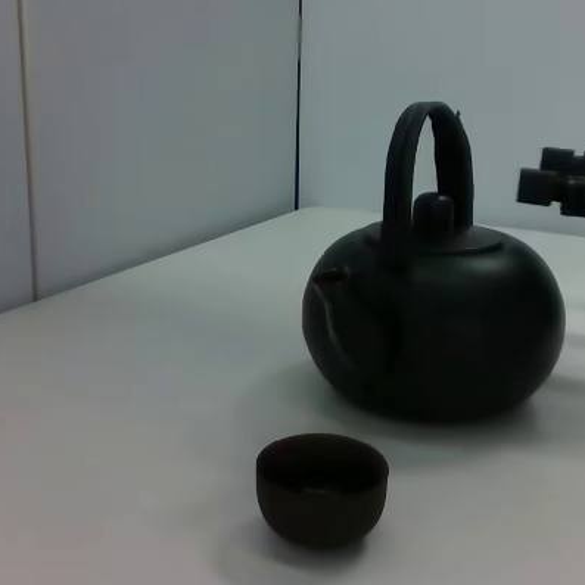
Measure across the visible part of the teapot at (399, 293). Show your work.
Actual size ≈ 11.2 cm
Endpoints: (308, 348), (502, 233)
Apparent size = √((502 − 308)² + (348 − 233)²) = 226 px
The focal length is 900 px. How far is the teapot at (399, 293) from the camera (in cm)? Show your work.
Depth = focal length × actual size ÷ apparent size = 900 × 11.2 ÷ 226 = 44.6 cm
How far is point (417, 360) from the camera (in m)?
0.408
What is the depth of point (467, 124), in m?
0.857
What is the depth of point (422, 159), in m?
0.886
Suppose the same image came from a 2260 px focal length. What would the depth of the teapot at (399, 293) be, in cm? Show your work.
Depth = focal length × actual size ÷ apparent size = 2260 × 11.2 ÷ 226 = 112.0 cm
